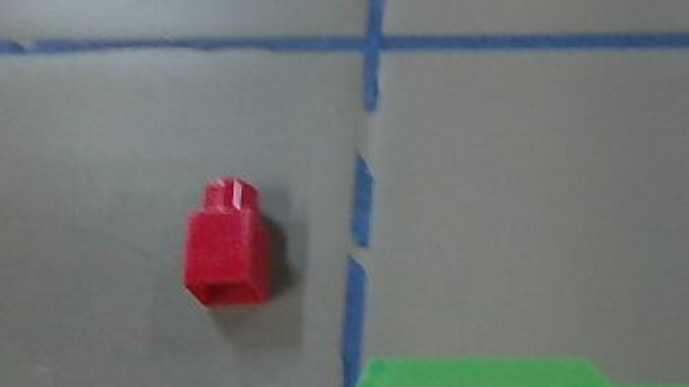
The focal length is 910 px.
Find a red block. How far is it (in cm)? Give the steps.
Position in the image: (228, 242)
Edge pixels: (223, 179), (228, 303)
Apparent span = √((228 − 223)² + (303 − 179)²) = 124 px
Physical span ≈ 6.0 cm
Distance = focal length × physical span ÷ apparent span = 910 × 6.0 ÷ 124 = 44.0 cm
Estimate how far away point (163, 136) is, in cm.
48.7
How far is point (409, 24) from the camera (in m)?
0.504
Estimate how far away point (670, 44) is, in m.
0.487
